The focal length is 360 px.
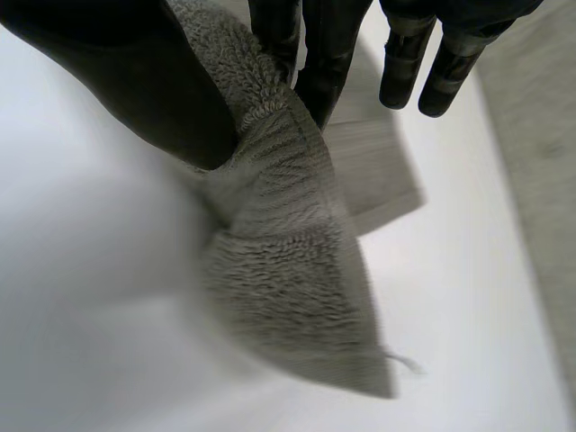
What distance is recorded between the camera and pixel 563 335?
0.53 meters

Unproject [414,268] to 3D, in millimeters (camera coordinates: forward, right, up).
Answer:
(381, 139, -60)

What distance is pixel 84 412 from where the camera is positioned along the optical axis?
0.637 feet

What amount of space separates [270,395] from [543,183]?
531 mm

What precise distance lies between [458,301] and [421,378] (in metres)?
0.11

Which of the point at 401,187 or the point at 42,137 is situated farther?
the point at 401,187

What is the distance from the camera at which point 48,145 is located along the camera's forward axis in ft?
0.68

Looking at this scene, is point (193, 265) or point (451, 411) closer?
point (193, 265)

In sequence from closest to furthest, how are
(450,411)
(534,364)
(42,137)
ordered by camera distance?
(42,137) < (450,411) < (534,364)

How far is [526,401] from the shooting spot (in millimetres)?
460

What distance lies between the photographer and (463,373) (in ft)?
1.30

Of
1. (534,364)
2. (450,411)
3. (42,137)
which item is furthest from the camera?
(534,364)

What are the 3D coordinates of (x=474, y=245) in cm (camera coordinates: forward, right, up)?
(46.8, 25.2, -4.3)

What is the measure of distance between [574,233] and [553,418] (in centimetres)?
26.2

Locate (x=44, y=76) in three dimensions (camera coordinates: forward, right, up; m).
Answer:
(0.210, -0.144, 0.082)

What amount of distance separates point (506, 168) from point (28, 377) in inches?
26.14

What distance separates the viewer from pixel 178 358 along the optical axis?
0.23 metres

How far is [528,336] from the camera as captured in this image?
1.652ft

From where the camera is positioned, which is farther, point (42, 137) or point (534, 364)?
point (534, 364)

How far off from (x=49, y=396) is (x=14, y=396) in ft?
0.05

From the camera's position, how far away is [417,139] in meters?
0.44

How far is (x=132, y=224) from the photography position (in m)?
0.23

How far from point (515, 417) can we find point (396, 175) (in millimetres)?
341
